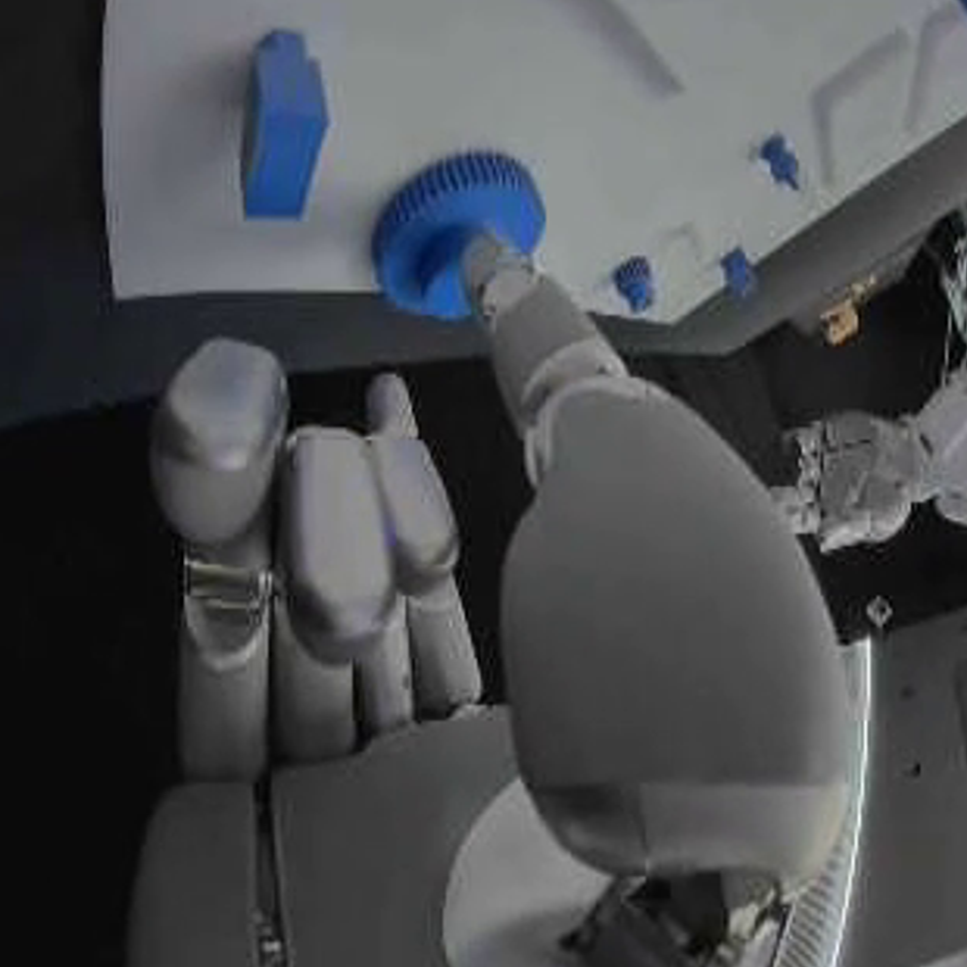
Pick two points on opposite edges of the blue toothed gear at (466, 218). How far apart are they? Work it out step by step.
True span ≈ 5.5 cm
Endpoints: (388, 293), (521, 166)
Span in pixels = √((521 − 388)² + (293 − 166)²) = 184 px
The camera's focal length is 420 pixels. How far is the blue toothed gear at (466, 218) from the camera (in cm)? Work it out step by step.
Distance = focal length × true span / span in pixels = 420 × 5.5 / 184 = 12.6 cm
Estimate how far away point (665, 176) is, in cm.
15.5
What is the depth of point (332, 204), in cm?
11.0
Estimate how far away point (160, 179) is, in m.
0.074
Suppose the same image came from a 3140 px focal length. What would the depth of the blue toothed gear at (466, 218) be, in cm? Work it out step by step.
Distance = focal length × true span / span in pixels = 3140 × 5.5 / 184 = 93.9 cm
